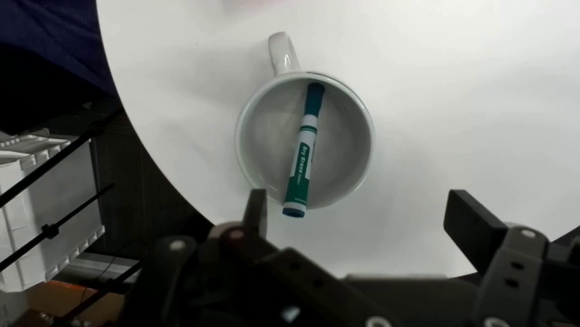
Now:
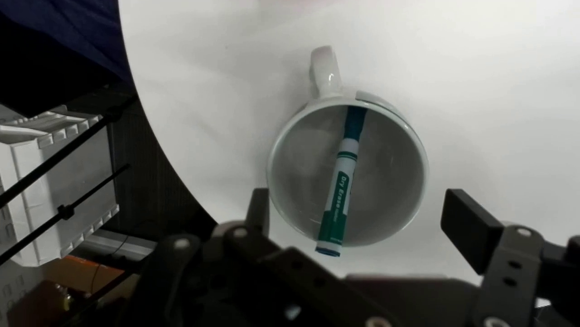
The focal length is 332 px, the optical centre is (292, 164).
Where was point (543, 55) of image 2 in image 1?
[469, 34]
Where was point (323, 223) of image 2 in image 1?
[288, 188]
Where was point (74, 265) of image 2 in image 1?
[59, 290]
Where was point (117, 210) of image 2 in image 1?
[102, 231]
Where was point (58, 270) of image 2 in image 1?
[43, 297]
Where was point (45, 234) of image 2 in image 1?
[28, 254]
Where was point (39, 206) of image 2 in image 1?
[22, 229]
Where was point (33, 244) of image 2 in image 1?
[17, 267]
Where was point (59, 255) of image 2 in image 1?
[44, 278]
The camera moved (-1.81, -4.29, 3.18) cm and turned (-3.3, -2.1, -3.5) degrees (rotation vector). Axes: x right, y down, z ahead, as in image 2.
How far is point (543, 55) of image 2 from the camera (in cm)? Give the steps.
Same point in image 1: (469, 34)
Lens distortion: small
With the camera's turn undone = (469, 34) rotated by (3.3, 2.1, 3.5) degrees = (498, 20)
Shift in x = 498 - 543 = -45 px
Pixels from centre = 498 - 292 = 206 px
Depth = (focal length · move right - pixels from centre · move ahead) / shift = (332 · (-1.81) - 206 · 3.18) / (-45) = (-600.92 - 655.08) / (-45) = -1256 / (-45) = 27.9 cm
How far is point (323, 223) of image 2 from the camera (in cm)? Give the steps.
Same point in image 1: (288, 188)
Lens distortion: small
With the camera's turn undone = (288, 188) rotated by (3.3, 2.1, 3.5) degrees = (299, 169)
Shift in y = 169 - 223 = -54 px
Pixels from centre = 169 - 164 = 5 px
Depth = (focal length · move down - pixels from centre · move ahead) / shift = (332 · (-4.29) - 5 · 3.18) / (-54) = (-1424.28 - 15.9) / (-54) = -1440.18 / (-54) = 26.7 cm
